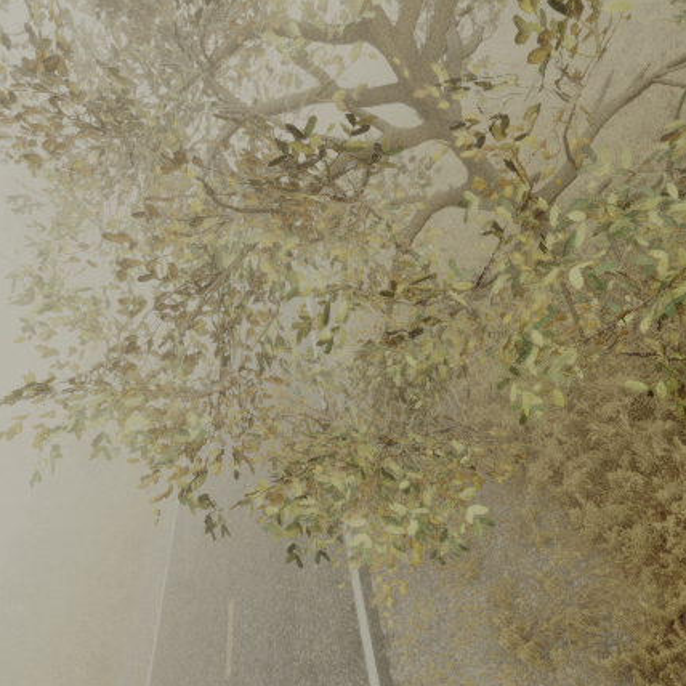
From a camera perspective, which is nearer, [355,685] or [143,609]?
[355,685]

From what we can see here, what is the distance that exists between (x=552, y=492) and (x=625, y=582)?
5.37ft

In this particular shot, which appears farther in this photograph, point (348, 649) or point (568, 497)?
point (348, 649)

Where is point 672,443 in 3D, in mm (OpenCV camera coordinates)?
(4197, 1301, 6296)

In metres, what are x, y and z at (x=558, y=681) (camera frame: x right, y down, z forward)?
(2.57, 4.05, 5.58)

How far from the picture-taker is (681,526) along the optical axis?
5.43 meters

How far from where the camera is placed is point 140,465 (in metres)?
21.6

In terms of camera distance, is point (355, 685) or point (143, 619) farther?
point (143, 619)

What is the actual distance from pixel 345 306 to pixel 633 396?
518 cm

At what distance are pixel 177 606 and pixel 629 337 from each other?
12459 mm

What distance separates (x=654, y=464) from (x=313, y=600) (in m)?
6.35

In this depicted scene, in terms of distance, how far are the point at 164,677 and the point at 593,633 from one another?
10.4m

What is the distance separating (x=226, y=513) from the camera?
13749 mm

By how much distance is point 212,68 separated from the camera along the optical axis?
576cm

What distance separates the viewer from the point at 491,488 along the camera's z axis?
8019 mm

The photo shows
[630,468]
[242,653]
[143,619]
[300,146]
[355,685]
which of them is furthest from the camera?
[143,619]

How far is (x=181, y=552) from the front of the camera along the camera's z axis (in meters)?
14.7

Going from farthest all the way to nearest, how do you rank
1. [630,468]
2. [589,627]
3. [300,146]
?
[630,468]
[589,627]
[300,146]

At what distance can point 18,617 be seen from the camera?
2313 centimetres

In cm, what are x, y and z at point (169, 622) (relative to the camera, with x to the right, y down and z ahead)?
(-461, 745, 1287)

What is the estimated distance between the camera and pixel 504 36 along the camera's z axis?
61.6ft

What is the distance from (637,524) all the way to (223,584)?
9.55 meters

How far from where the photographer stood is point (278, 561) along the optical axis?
1072cm
